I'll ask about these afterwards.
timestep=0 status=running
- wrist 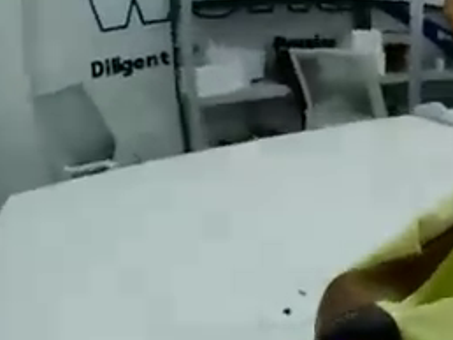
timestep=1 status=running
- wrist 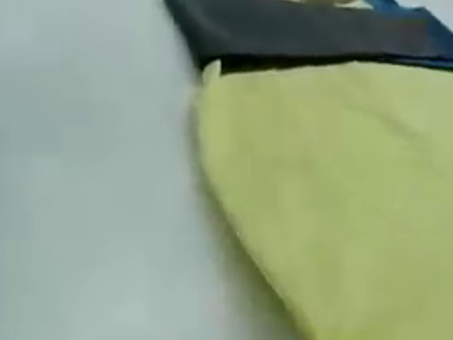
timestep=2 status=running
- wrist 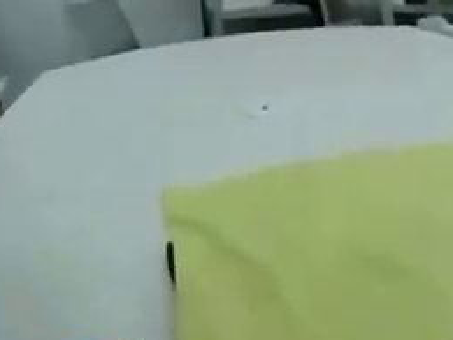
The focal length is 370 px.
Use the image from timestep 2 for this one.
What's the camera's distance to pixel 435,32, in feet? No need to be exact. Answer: 3 feet
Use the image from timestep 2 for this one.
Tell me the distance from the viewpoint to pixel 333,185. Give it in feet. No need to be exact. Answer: 1 foot
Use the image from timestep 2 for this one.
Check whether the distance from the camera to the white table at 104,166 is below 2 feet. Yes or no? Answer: yes
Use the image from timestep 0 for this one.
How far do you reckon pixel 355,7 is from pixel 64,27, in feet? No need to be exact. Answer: 7 feet
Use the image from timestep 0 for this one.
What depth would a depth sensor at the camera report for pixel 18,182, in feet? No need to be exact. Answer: 7 feet
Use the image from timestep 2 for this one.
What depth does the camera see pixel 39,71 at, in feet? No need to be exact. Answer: 7 feet
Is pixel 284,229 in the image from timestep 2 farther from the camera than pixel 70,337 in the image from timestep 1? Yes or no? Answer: yes
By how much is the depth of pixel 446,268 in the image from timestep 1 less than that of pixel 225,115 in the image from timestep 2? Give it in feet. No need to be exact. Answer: 1 foot
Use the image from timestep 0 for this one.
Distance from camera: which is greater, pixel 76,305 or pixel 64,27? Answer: pixel 64,27
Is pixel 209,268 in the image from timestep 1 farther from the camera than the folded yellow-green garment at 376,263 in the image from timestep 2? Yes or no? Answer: no
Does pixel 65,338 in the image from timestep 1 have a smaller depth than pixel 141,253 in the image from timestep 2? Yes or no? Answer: yes
